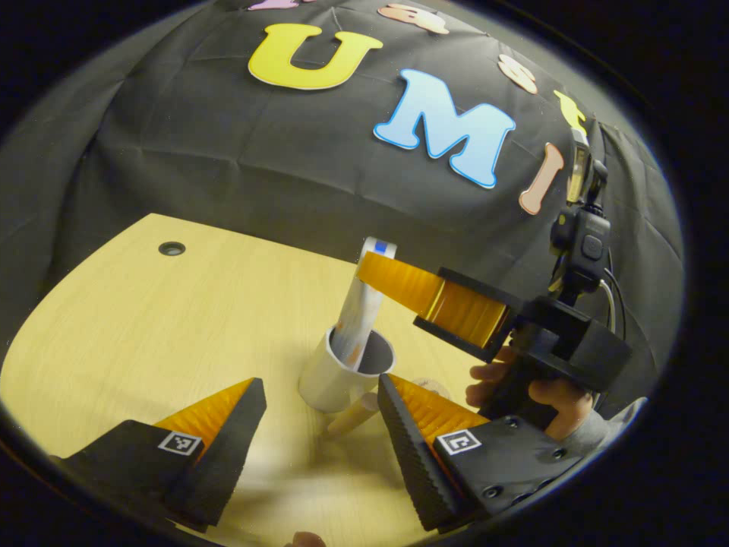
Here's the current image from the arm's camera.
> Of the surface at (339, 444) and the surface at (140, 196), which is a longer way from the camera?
the surface at (140, 196)
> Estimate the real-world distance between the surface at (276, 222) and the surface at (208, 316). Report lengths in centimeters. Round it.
35 cm
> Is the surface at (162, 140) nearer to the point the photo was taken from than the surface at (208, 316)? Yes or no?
no
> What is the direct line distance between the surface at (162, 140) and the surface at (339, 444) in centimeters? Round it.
82 cm
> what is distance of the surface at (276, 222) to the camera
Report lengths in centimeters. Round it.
58 cm
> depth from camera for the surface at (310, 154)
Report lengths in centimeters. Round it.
51 cm
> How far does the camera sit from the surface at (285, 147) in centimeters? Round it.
49 cm
